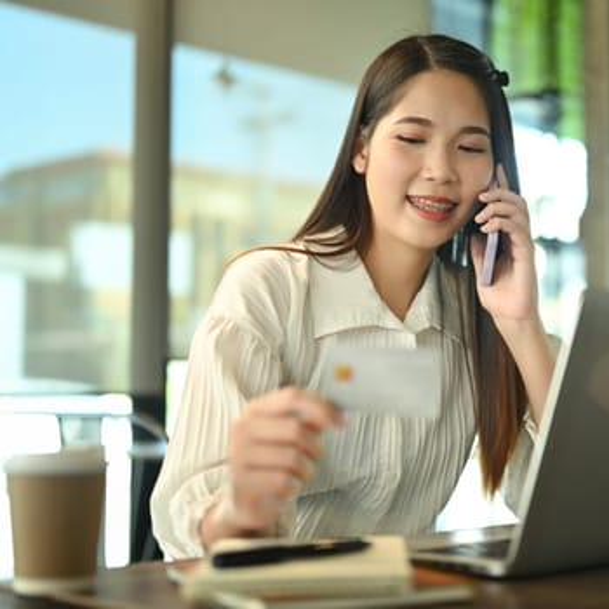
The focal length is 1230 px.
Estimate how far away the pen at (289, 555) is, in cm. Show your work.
Opposite edges: (210, 562), (370, 542)
True size across the view ≈ 14.0 cm
Apparent size = √((370 − 210)² + (562 − 542)²) = 161 px
Distance from the camera = focal length × true size / apparent size = 1230 × 14.0 / 161 = 107.0 cm
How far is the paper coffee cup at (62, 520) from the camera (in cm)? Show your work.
Opposite edges: (64, 448), (64, 592)
True size across the view ≈ 13.6 cm
Apparent size = 592 − 448 = 144 px
Distance from the camera = focal length × true size / apparent size = 1230 × 13.6 / 144 = 116.2 cm
